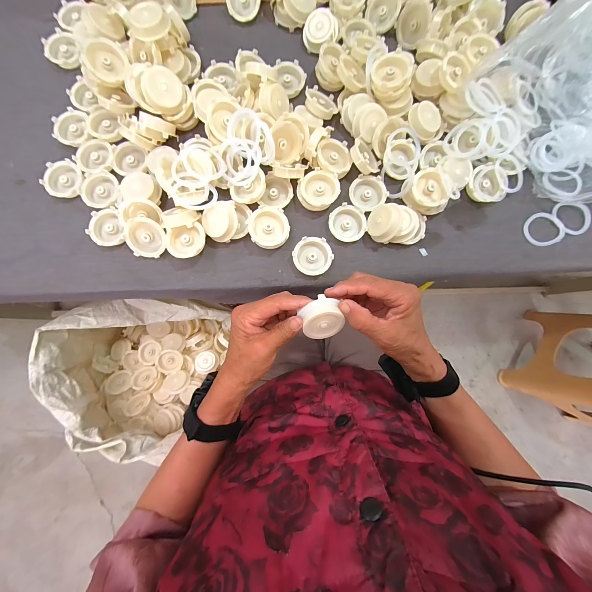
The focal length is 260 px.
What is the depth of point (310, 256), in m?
0.390
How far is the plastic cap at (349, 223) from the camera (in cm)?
41.0
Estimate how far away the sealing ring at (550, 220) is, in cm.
42.0
